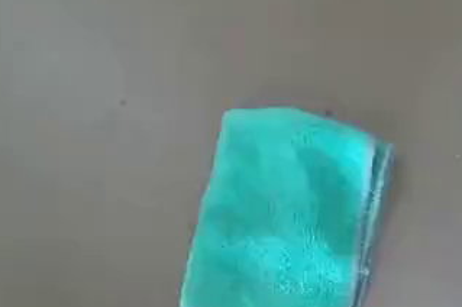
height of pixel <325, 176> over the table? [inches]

0.8 inches.

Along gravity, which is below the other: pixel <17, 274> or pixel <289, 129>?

Pixel <17, 274>.

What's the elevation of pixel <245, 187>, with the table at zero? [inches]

0.6 inches.

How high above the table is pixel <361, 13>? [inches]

0.0 inches.

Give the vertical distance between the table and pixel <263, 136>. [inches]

0.8 inches.

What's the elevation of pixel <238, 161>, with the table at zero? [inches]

0.7 inches.

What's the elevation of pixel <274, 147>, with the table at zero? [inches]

0.8 inches.

